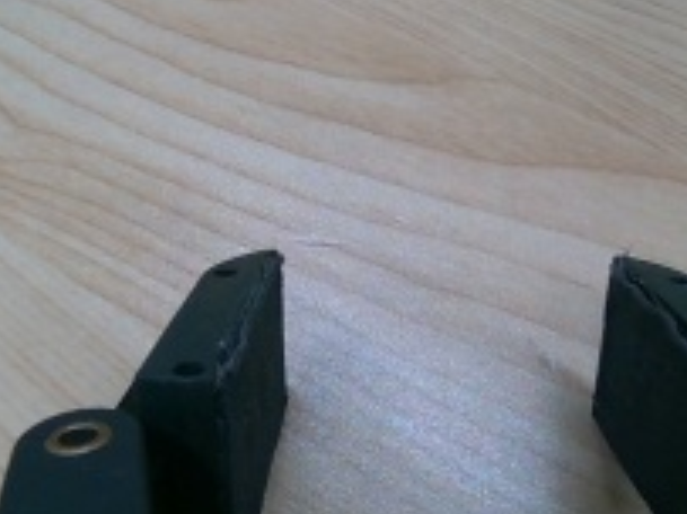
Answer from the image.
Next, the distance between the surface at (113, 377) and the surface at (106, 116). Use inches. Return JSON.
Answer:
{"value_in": 2.3}
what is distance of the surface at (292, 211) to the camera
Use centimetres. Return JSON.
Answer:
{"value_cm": 13.1}
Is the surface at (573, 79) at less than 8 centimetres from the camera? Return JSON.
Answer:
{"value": false}
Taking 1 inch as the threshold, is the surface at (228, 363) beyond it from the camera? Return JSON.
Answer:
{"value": true}
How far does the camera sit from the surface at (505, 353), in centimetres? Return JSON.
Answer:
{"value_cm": 11.2}
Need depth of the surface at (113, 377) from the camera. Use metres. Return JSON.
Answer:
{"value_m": 0.111}
